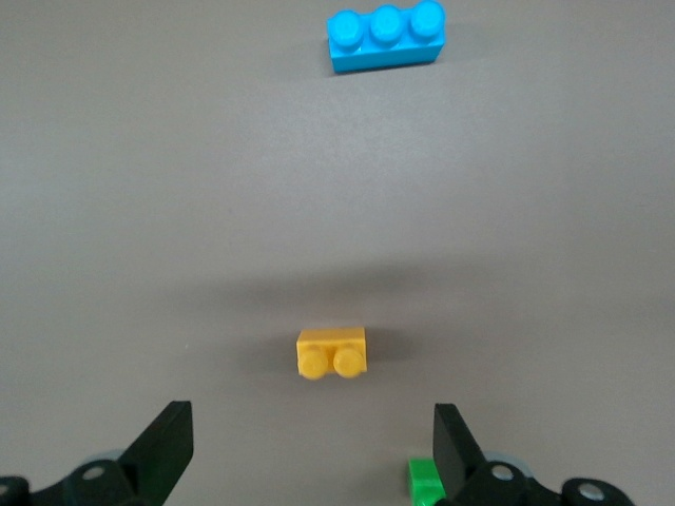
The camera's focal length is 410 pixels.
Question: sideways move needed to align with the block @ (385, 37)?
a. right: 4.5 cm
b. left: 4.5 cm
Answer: a

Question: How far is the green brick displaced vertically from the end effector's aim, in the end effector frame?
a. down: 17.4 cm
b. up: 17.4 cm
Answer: a

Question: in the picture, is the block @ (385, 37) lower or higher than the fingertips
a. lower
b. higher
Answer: b

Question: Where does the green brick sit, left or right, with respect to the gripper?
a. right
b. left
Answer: a

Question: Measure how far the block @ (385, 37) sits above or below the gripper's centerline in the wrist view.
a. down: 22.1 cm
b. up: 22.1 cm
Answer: b

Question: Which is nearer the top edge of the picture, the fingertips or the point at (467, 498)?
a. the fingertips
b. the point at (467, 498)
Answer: a

